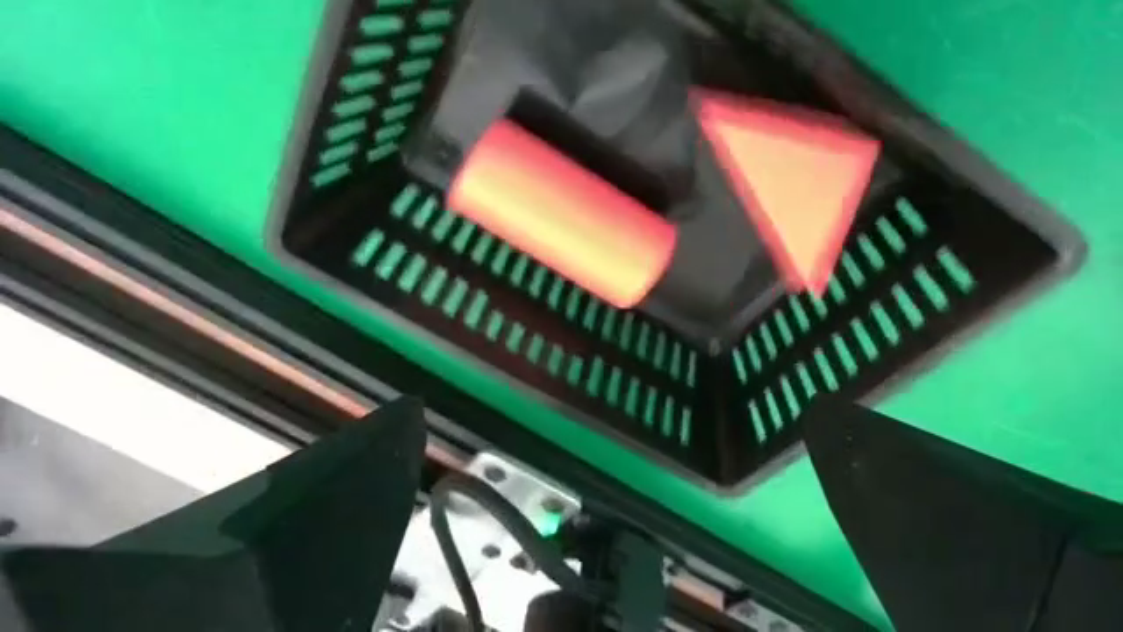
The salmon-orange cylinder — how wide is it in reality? Roughly 2.7 cm
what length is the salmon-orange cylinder Roughly 6.2 cm
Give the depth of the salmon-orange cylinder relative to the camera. Roughly 15.3 cm
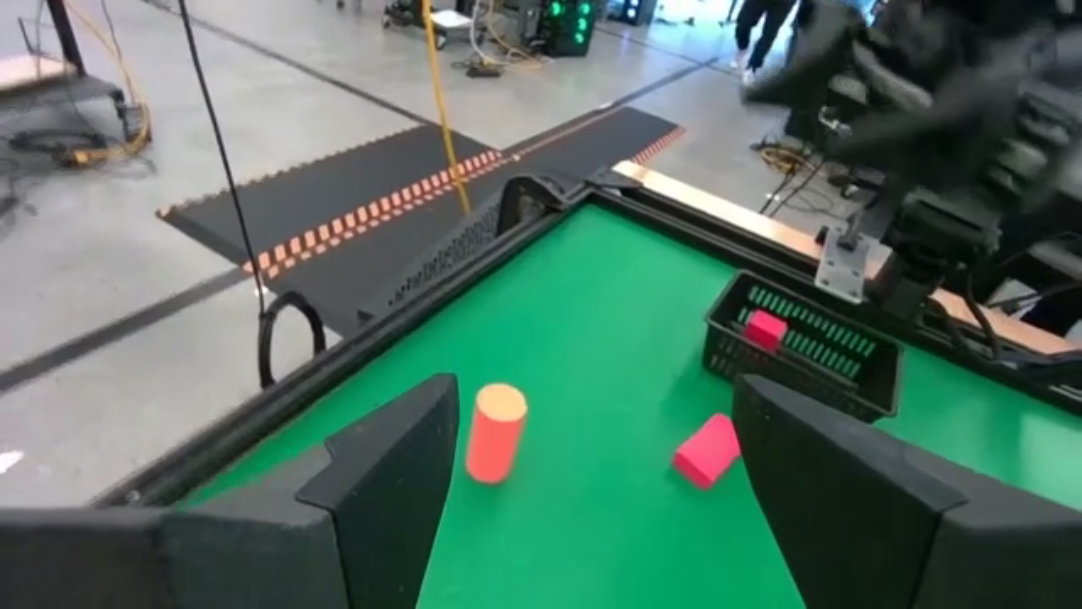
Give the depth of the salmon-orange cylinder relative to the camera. Roughly 31.8 cm
